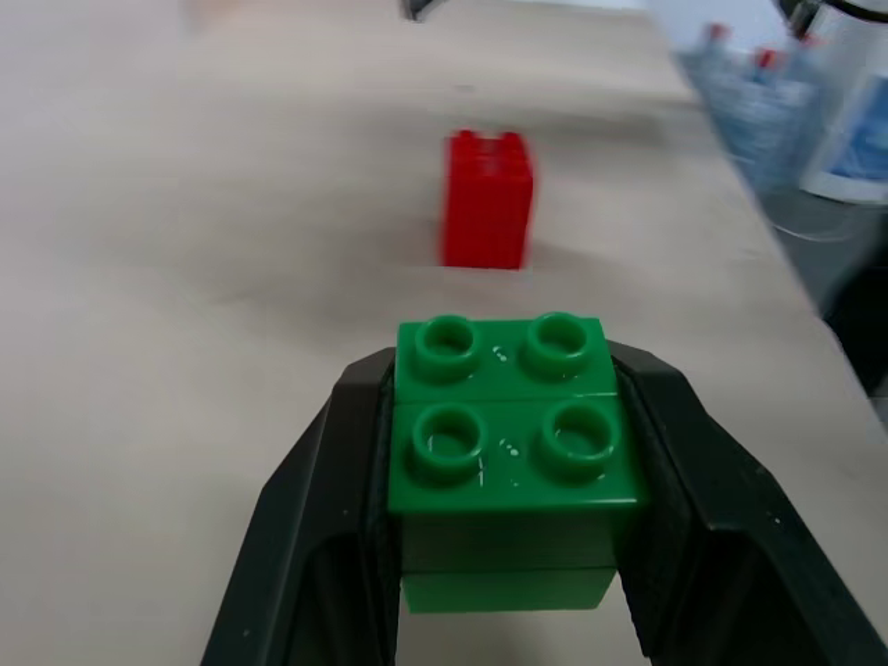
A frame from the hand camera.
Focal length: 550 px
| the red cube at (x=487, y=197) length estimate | 5 cm |
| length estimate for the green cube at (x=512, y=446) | 5 cm |
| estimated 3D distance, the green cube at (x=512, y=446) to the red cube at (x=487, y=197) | 13 cm |
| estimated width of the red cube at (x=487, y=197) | 3 cm |
